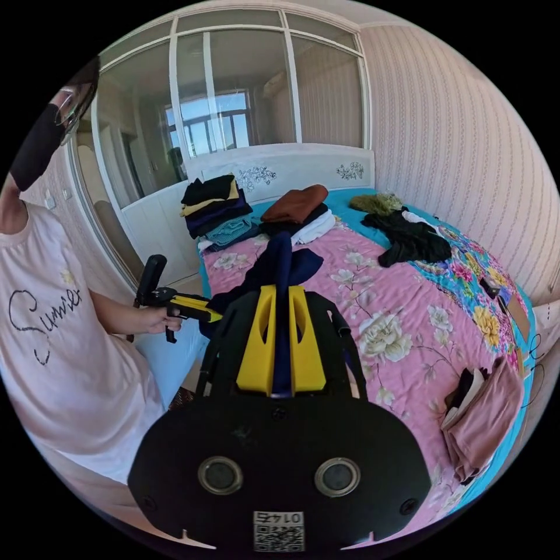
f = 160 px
1. What distance separates the spot at [406, 208] from the camera, in cm? Leave out the unit.
87.8
2. How far does the camera sit from the spot at [409, 350], in cm? Leave out the unit.
33.1
3. The spot at [170, 262] farther than the spot at [417, 329] by, in cm? Leave out the unit.
86.7
4. Depth reading at the spot at [356, 192], in cm? Leave out the unit.
121.3
5. For this image, determine the depth of the spot at [250, 254]. (in cm) Leave out the unit.
66.2
6. Less than 4 cm between the lens and the spot at [315, 316]? (Y/N)
N
7. Could you work out the distance between the spot at [356, 192] and the spot at [250, 254], in cm? Leave out the unit.
118.2
